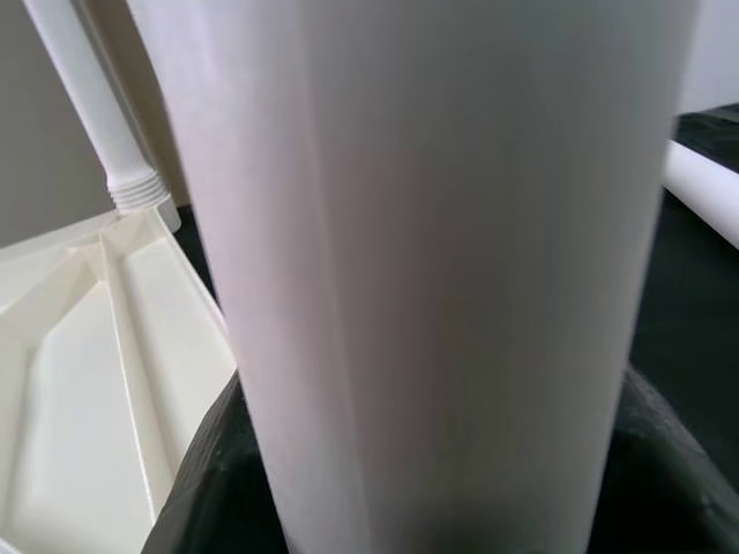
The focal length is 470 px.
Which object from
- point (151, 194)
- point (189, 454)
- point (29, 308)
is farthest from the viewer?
point (151, 194)

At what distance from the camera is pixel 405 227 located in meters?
0.047

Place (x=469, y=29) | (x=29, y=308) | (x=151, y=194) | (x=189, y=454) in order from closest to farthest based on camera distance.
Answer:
(x=469, y=29) → (x=189, y=454) → (x=29, y=308) → (x=151, y=194)

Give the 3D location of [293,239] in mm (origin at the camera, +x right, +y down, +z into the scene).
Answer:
(-8, -3, 49)

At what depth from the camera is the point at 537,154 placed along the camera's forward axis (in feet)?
0.150

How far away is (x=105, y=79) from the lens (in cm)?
39.5

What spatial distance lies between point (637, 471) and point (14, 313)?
364mm

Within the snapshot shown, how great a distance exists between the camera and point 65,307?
330mm

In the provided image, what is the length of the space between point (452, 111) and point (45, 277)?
0.380m

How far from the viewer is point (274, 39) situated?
4.2 centimetres

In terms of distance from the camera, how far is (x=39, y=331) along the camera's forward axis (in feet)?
1.009

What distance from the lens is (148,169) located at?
0.434m

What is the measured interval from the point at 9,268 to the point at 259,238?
0.424m

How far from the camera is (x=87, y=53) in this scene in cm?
38.2

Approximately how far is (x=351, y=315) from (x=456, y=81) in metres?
0.026

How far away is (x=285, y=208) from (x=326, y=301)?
0.036 feet

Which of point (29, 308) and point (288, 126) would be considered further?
point (29, 308)

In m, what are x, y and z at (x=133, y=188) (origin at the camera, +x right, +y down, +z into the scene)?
(-0.212, -0.074, 0.415)

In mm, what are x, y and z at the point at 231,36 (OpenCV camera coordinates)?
(-13, -21, 42)

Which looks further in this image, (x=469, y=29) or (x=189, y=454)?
(x=189, y=454)

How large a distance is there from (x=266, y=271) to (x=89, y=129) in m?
0.426

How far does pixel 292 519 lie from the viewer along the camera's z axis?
0.200ft

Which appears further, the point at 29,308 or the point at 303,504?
the point at 29,308
